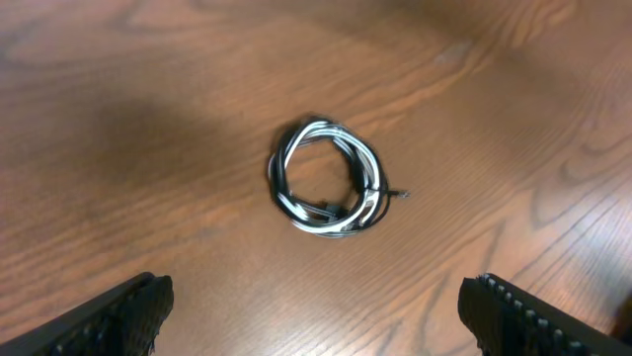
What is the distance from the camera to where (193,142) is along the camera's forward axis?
0.331 metres

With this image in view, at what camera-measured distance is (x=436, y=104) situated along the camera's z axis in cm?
43.3

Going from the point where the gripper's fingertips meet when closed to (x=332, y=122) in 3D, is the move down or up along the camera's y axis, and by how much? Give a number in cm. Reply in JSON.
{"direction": "up", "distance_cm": 9.8}

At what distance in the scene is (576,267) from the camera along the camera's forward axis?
0.418 m

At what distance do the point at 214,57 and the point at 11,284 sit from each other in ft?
0.920

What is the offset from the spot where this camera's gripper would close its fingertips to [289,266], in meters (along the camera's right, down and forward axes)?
(-0.028, 0.054, 0.226)

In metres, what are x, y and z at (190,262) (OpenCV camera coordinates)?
(-0.120, 0.078, 0.298)

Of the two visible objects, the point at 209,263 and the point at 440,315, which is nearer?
the point at 209,263

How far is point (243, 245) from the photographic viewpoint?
315 millimetres

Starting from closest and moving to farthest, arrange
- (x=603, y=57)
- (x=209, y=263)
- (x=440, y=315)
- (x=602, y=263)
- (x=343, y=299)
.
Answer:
(x=209, y=263) → (x=343, y=299) → (x=440, y=315) → (x=602, y=263) → (x=603, y=57)

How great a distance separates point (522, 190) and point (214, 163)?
397 millimetres

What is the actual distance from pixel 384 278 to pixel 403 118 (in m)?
0.200

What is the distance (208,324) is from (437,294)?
24.1 centimetres

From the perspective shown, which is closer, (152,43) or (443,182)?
(152,43)

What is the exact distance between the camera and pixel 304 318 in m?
0.311

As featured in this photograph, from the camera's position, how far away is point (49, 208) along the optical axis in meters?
0.281

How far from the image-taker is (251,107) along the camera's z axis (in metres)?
0.360

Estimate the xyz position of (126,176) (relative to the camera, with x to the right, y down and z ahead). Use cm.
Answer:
(-18.3, -0.2, 30.5)

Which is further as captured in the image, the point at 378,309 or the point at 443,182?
the point at 443,182

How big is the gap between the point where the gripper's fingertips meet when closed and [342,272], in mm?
248

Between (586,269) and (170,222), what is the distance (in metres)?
0.516

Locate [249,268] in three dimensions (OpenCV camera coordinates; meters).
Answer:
(-0.067, 0.087, 0.311)

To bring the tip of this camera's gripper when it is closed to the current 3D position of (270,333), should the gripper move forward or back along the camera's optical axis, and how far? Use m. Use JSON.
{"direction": "forward", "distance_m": 0.204}

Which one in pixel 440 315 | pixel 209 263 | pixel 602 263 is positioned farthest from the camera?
pixel 602 263

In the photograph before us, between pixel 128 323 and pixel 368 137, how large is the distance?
0.338 meters

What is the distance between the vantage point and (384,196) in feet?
1.195

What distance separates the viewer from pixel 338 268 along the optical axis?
334mm
